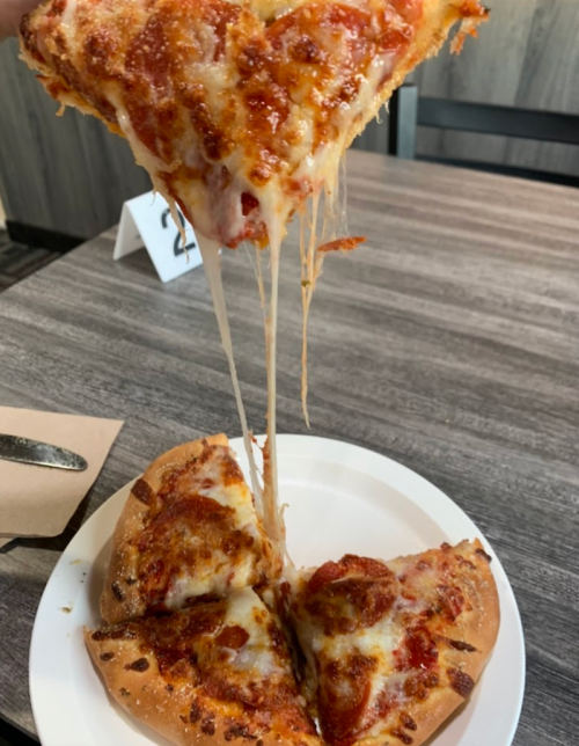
<question>The pizza slice @ (187, 535) closer than 29 centimetres to the lens?</question>
<answer>Nope</answer>
<question>Give me the range from the camera to the pepperoni pizza @ (242, 641). Round it. Answer in a sentence.</question>
<answer>From the lens, the pepperoni pizza @ (242, 641) is about 44 centimetres away.</answer>
<question>please estimate depth for the number 2 on stand @ (177, 238)
Round it. Answer in a sentence.</question>
<answer>The z-distance from the camera to the number 2 on stand @ (177, 238) is 75 centimetres.</answer>
<question>Find the distance between the surface at (126, 421) and the camera. Round it. Answer in a sentence.</question>
<answer>The range from the camera to the surface at (126, 421) is 59 centimetres.</answer>
<question>If I'm looking through this camera, how far away is the surface at (451, 586)? Round it. Answer in a sentence.</question>
<answer>The surface at (451, 586) appears at a camera distance of 45 centimetres.</answer>
<question>Straight-line distance, the pizza slice @ (187, 535) to the pepperoni pizza @ (242, 641)? Round it. Answer in a sentence.</question>
<answer>The vector from the pizza slice @ (187, 535) to the pepperoni pizza @ (242, 641) has a length of 6 centimetres.</answer>
<question>Is the surface at (240, 218) more in the foreground than the surface at (380, 222)?</question>
<answer>Yep</answer>
<question>In three-dimensional space, how far apart are the surface at (240, 218) and the number 2 on stand @ (177, 238)? Round it. Answer in a sentence.</question>
<answer>The actual distance between the surface at (240, 218) and the number 2 on stand @ (177, 238) is close to 37 centimetres.</answer>
